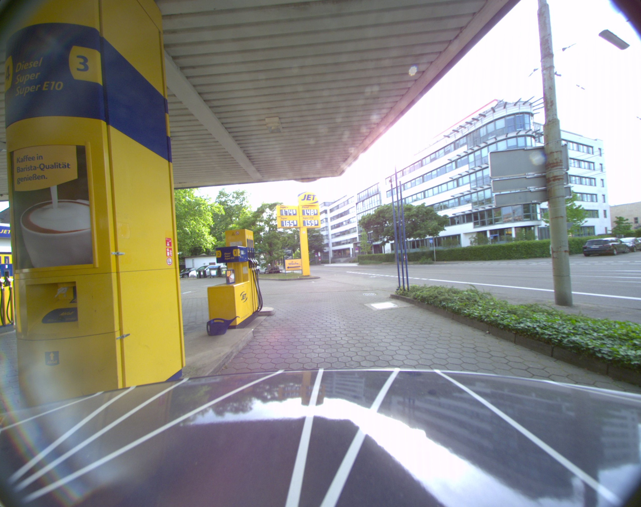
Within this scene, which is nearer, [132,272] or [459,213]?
[132,272]

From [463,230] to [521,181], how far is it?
116ft

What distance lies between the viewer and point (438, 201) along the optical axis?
4094cm

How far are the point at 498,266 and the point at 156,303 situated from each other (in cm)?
2378

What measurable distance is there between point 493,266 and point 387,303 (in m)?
17.0

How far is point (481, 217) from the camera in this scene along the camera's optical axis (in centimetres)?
3870

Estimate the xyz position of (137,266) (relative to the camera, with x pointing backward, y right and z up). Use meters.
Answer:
(-2.24, -1.84, -0.10)

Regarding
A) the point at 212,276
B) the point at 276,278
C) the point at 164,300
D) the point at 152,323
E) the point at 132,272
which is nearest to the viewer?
the point at 132,272

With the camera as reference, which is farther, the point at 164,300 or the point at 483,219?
the point at 483,219

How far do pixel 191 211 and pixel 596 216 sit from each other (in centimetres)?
7830

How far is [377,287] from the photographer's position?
42.9ft

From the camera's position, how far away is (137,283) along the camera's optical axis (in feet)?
7.34

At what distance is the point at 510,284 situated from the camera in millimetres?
10651

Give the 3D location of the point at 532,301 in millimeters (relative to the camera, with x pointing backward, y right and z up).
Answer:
(-7380, 6903, -1502)

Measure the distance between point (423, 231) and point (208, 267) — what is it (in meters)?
28.9

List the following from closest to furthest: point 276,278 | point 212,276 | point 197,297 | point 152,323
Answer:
point 152,323 → point 197,297 → point 276,278 → point 212,276

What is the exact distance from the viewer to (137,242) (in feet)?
7.39

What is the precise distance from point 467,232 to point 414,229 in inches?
465

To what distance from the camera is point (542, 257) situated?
77.6 feet

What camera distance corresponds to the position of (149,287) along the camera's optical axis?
7.80ft

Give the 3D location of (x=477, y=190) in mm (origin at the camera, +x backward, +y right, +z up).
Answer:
(-34556, 23878, 9985)

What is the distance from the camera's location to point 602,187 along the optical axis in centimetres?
4536

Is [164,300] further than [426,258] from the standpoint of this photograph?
No
